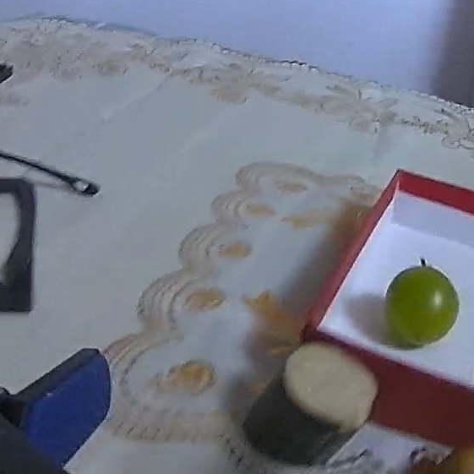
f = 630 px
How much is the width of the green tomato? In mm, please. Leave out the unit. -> 34
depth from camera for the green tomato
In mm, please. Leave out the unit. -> 264
